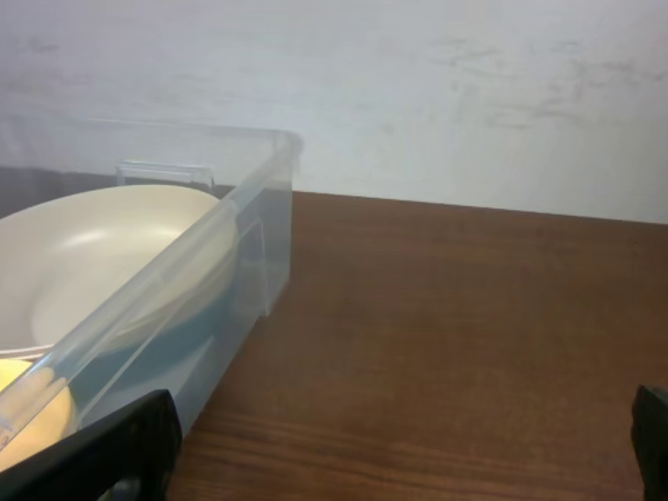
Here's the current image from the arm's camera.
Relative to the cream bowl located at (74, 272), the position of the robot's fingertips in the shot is lower.
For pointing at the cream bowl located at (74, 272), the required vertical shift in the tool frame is down.
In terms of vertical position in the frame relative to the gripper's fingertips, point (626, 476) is further down.
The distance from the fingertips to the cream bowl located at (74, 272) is 39 cm.
